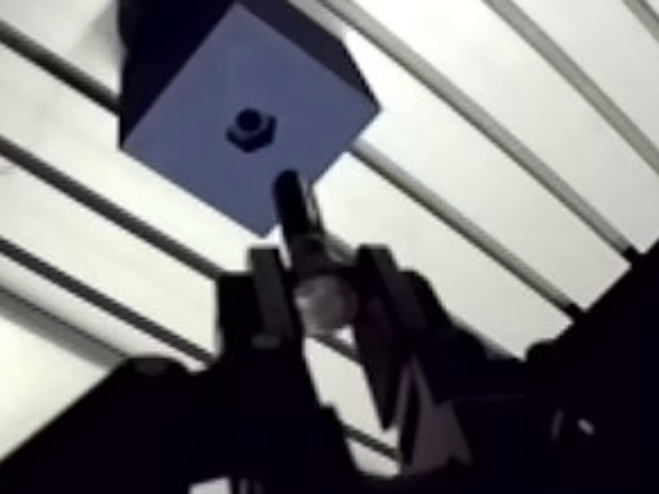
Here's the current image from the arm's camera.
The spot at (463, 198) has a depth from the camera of 0.458 metres.
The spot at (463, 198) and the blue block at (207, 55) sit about 0.192 metres from each other.
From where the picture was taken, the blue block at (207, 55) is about 0.310 metres away.
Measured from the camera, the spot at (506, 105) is 0.430 metres away.
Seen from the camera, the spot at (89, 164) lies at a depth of 0.404 metres.
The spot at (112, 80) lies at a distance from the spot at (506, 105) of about 0.194 metres.
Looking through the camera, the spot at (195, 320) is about 0.472 metres away.
